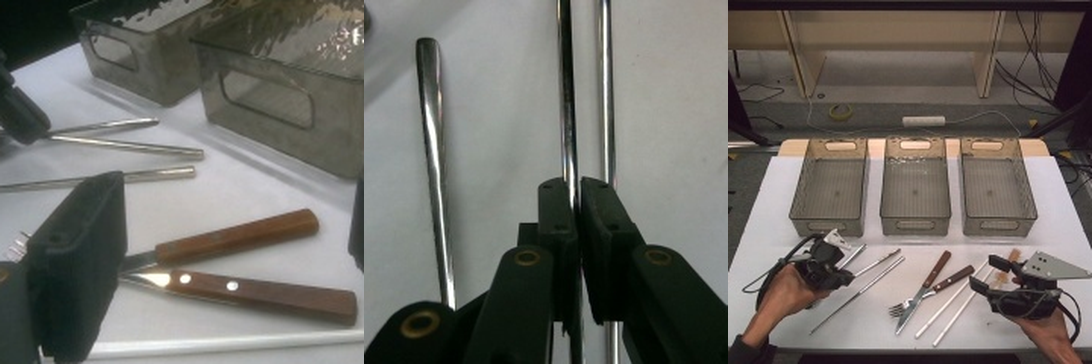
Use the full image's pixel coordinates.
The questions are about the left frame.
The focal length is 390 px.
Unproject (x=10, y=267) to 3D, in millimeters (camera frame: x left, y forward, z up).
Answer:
(30, 70, -15)

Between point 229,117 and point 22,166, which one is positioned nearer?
point 229,117

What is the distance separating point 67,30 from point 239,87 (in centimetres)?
53.5

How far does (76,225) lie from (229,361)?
0.469 feet

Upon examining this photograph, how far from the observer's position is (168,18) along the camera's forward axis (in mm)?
519

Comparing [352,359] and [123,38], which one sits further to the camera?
[123,38]

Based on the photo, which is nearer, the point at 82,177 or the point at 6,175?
the point at 82,177

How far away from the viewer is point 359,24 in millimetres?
443

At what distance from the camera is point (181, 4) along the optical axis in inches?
20.62

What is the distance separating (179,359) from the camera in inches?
7.62

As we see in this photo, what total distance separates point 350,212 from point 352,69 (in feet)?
0.63

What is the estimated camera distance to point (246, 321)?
201mm

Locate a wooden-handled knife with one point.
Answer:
(254,289)

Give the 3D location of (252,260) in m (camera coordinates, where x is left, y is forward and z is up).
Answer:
(-0.042, 0.229, -0.046)

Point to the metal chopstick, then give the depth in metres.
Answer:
[128, 144], 0.340 metres

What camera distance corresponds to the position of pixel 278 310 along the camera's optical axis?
0.657ft

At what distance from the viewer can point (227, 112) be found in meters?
0.32

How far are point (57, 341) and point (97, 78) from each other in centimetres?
43.1

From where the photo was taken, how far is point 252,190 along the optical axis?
273mm
